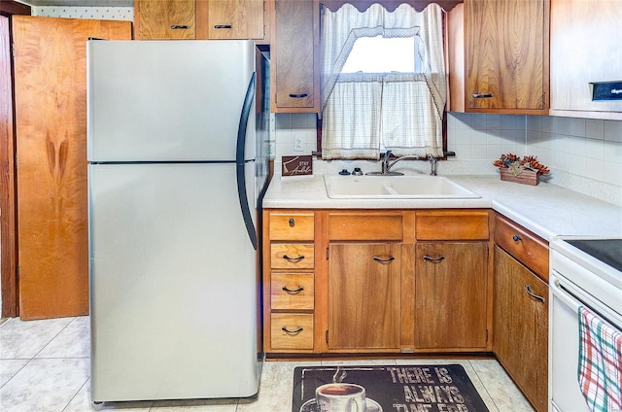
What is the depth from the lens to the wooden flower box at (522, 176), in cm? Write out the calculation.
Edge pixels: (499, 172), (540, 179)
Real span across the view ≈ 23.1 cm
Span in pixels = sqrt((540 - 499)^2 + (179 - 172)^2) = 42 px
Focal length ≈ 550 px
Distance = focal length * real span / span in pixels = 550 * 23.1 / 42 = 302.5 cm
